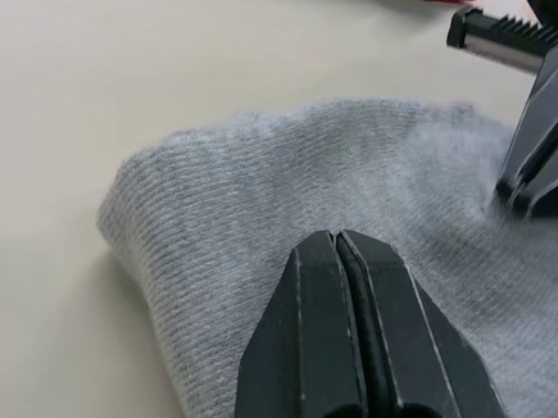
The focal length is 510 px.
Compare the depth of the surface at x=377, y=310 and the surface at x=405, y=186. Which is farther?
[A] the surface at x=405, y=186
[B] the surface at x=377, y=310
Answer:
A
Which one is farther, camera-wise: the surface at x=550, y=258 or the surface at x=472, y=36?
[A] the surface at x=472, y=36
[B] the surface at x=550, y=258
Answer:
A
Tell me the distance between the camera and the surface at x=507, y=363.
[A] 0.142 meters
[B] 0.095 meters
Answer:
B
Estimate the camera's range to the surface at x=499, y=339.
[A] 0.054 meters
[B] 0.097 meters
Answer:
B
